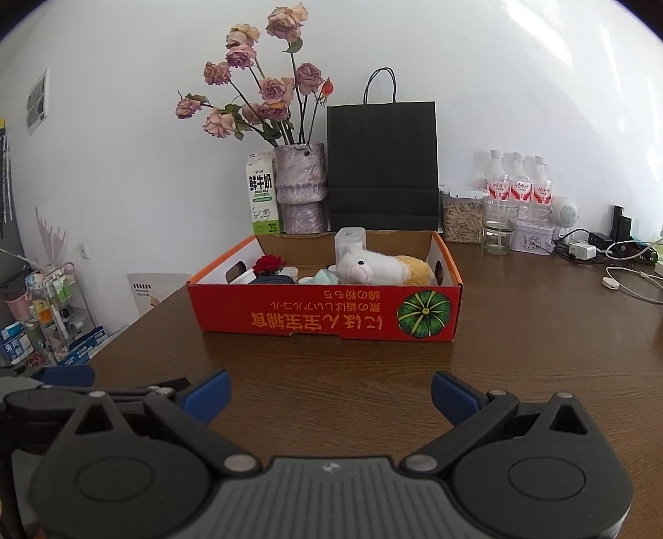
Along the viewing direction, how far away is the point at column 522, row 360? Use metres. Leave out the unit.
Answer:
0.289
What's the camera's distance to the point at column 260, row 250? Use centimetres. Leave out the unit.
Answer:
56.5
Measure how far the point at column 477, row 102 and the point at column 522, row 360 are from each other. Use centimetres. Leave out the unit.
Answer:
65.8
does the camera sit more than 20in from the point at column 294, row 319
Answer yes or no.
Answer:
No
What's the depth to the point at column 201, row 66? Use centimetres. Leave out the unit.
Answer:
70.5
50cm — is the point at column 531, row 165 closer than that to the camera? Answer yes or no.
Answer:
No
